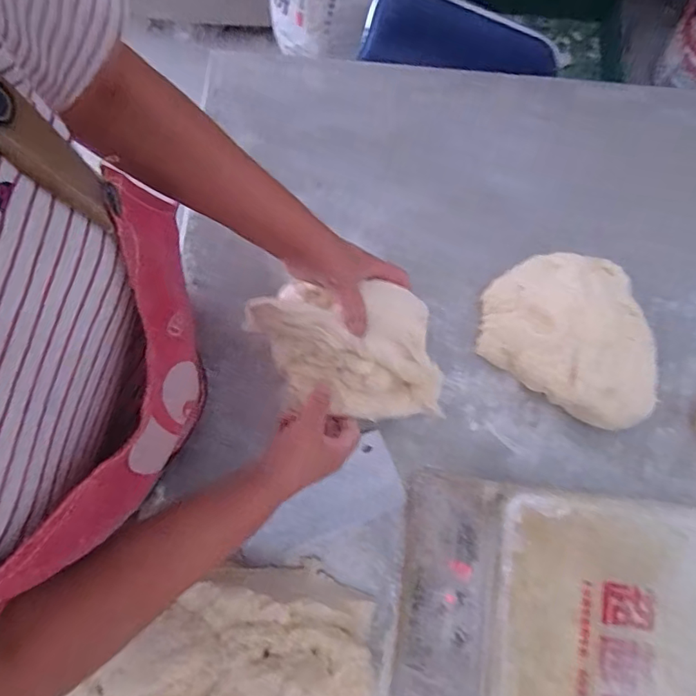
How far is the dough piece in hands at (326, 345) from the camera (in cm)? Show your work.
Endpoints: (245, 327), (427, 327)
Physical size ≈ 18.3 cm
Apparent size = 427 - 245 = 182 px
Focal length ≈ 510 px
Depth = focal length × physical size / apparent size = 510 × 18.3 / 182 = 51.3 cm
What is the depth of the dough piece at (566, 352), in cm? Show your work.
Endpoints: (475, 340), (655, 340)
Physical size ≈ 20.6 cm
Apparent size = 655 - 475 = 180 px
Depth = focal length × physical size / apparent size = 510 × 20.6 / 180 = 58.4 cm
